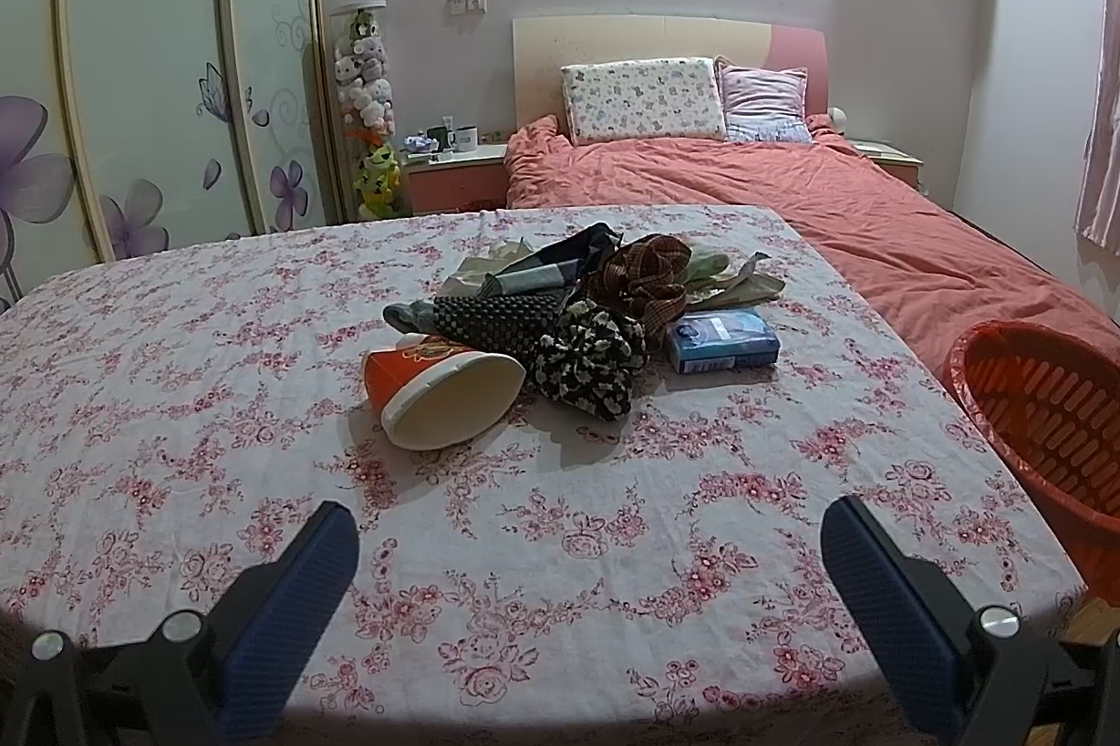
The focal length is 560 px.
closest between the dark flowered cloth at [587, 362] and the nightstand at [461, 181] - The dark flowered cloth.
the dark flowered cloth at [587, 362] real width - 0.06 m.
